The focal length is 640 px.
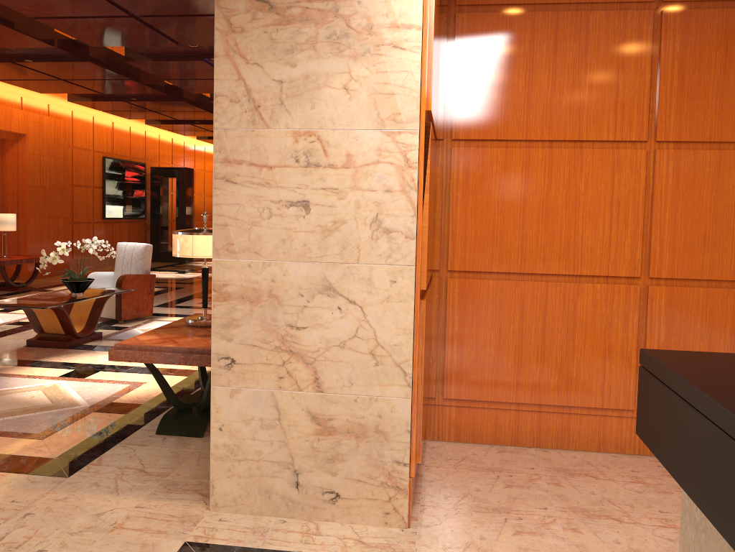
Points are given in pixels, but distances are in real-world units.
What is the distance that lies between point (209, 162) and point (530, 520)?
19.6 m

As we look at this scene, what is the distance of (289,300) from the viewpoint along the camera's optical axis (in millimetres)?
2908

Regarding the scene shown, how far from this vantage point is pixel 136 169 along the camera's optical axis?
16.2 meters

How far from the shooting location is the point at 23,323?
25.3 ft

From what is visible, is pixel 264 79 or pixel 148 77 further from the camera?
pixel 148 77

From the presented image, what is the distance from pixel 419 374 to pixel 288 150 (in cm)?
117

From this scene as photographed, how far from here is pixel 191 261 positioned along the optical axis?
17.0 meters

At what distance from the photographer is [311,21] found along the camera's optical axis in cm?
282

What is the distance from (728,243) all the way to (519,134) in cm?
136

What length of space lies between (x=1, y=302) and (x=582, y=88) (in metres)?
5.52

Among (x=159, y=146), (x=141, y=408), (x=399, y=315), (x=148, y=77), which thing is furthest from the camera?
(x=159, y=146)

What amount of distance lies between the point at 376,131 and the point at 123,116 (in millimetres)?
11681

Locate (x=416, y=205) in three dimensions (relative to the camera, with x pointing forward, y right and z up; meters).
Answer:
(2.81, 0.22, 0.20)

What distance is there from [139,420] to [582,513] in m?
2.85

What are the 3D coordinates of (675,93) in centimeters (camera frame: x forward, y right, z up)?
(369, 178, 91)

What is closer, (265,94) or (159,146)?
(265,94)

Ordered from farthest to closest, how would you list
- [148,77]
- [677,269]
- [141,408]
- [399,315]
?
[148,77] > [141,408] > [677,269] > [399,315]

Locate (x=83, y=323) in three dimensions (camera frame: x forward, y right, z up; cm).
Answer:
(684, -305, -78)

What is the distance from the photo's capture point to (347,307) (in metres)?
2.87

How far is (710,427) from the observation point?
1.01m

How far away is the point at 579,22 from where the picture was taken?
3737mm

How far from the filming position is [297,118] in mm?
2857

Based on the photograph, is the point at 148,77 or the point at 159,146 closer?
the point at 148,77
